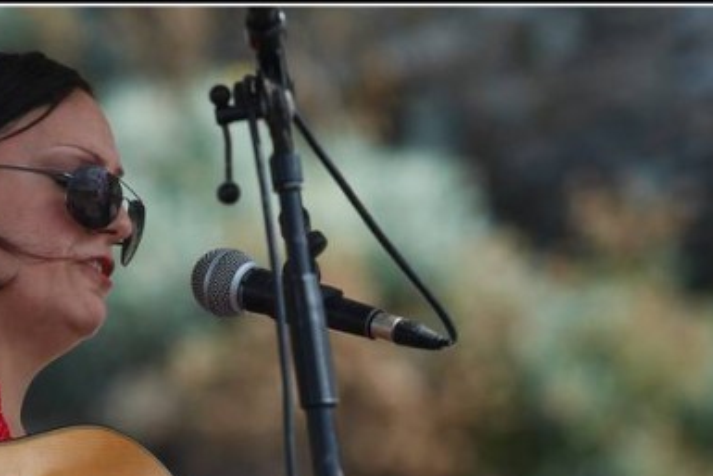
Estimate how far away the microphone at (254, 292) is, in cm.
559.9
